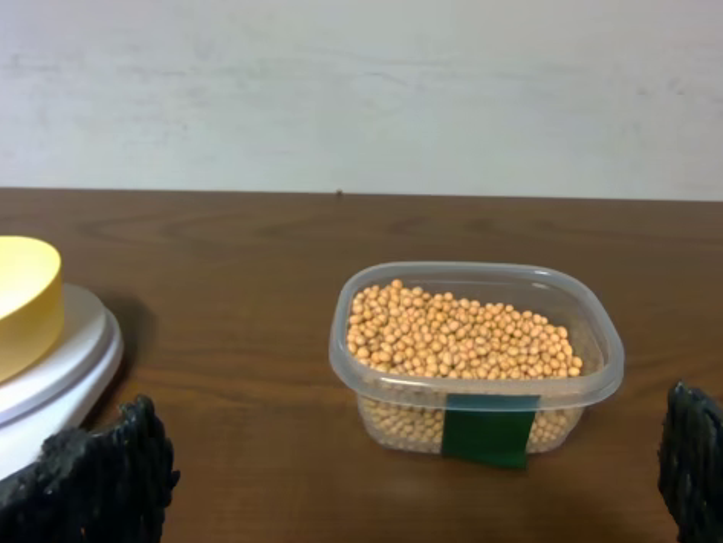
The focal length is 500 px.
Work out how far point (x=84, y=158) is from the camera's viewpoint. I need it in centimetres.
around 61.5 centimetres
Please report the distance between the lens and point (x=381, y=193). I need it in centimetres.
around 62.0 centimetres
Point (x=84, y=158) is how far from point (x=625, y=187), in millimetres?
around 663 millimetres
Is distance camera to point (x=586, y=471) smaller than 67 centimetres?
yes
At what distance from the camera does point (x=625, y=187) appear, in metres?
around 0.599 metres
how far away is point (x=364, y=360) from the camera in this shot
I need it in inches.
around 10.3 inches
